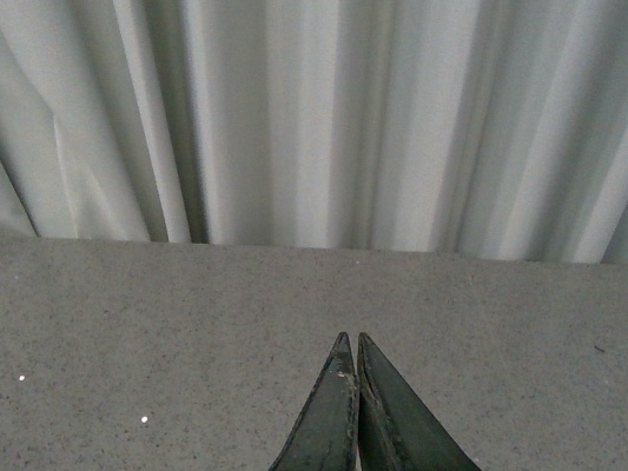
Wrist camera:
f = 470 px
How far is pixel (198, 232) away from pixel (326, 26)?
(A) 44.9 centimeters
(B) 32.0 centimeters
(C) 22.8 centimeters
(B)
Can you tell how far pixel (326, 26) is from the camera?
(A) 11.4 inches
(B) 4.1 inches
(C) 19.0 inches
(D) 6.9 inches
(C)
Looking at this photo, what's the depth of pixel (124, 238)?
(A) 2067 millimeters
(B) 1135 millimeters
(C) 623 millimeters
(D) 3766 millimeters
(C)
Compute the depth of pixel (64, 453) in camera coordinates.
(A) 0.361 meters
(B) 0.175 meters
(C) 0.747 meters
(A)
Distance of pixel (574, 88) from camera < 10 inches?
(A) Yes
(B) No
(B)
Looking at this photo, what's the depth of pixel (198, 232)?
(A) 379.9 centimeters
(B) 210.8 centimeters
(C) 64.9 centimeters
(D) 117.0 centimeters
(C)
